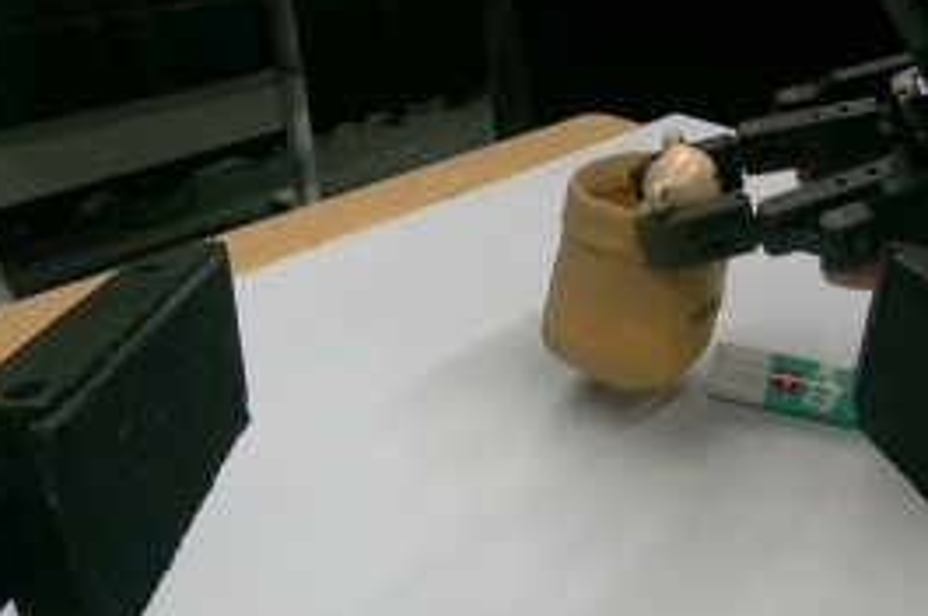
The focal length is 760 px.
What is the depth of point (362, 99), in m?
2.49
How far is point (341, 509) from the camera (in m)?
0.30
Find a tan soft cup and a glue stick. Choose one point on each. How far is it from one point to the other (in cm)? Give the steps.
Tan soft cup: at (628, 309), depth ≈ 30.6 cm
Glue stick: at (789, 383), depth ≈ 34.0 cm
Difference in the image plane ≈ 8.4 cm
Depth difference = 34.0 - 30.6 = 3.4 cm
Straight-line distance = sqrt(difference in the image plane^2 + depth difference^2) = sqrt(8.4^2 + 3.4^2) = 9.1 cm
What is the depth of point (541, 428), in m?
0.34
